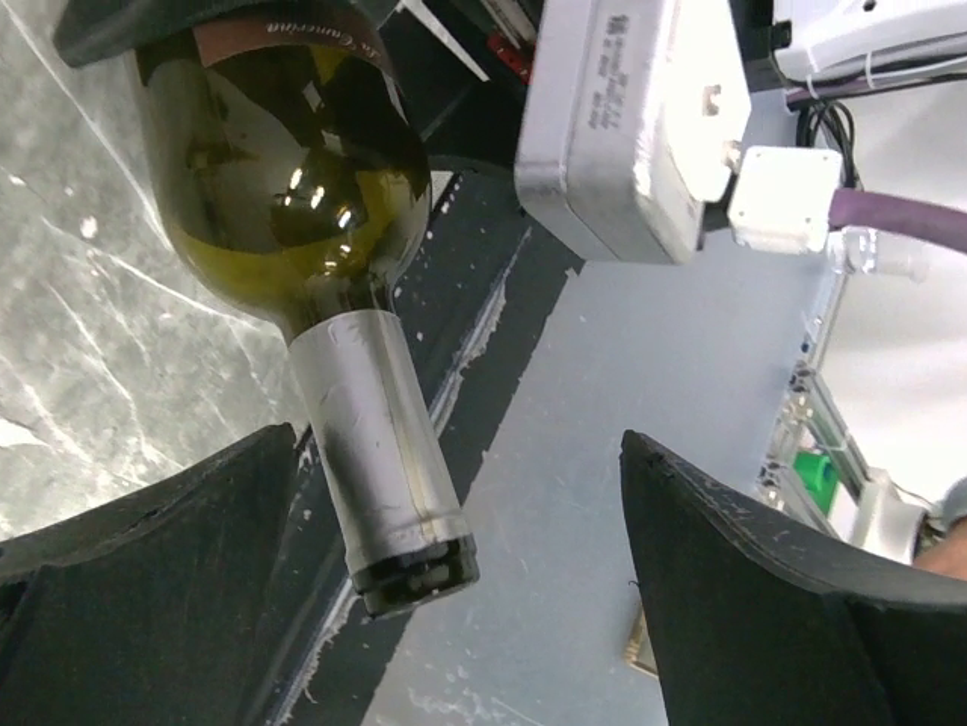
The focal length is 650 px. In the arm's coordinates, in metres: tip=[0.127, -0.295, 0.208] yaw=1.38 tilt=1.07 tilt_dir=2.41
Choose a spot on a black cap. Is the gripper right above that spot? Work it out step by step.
Black cap: pixel (429, 573)
Where the gripper would land: (439, 440)
Error right in the picture ≈ -0.014 m
Error up in the picture ≈ -0.025 m
Picture right, in the arm's axes = (cos(yaw), sin(yaw)) = (cos(1.38), sin(1.38)) = (0.190, 0.982)
Picture up, in the arm's axes = (-sin(yaw), cos(yaw)) = (-0.982, 0.190)
Move = error right × picture right + error up × picture up = -0.014 × (0.190, 0.982) + (-0.025) × (-0.982, 0.190) = (0.022, -0.018) m
Target = tip + move = (0.127, -0.295) + (0.022, -0.018) = (0.149, -0.313) m
Length of the move = √(0.022² + (-0.018)²) = 0.028 m
Lined up (within 0.02 m)? 0.028 ≥ 0.02, so no
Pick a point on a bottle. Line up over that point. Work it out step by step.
Bottle: pixel (290, 177)
Where the gripper would land: (439, 440)
Error right in the picture ≈ -0.024 m
Error up in the picture ≈ 0.062 m
Picture right, in the arm's axes = (cos(yaw), sin(yaw)) = (cos(1.38), sin(1.38)) = (0.190, 0.982)
Picture up, in the arm's axes = (-sin(yaw), cos(yaw)) = (-0.982, 0.190)
Move = error right × picture right + error up × picture up = -0.024 × (0.190, 0.982) + 0.062 × (-0.982, 0.190) = (-0.065, -0.012) m
Target = tip + move = (0.127, -0.295) + (-0.065, -0.012) = (0.062, -0.307) m
Length of the move = √((-0.065)² + (-0.012)²) = 0.066 m
Already lined up (within 0.02 m)? 0.066 ≥ 0.02, so no
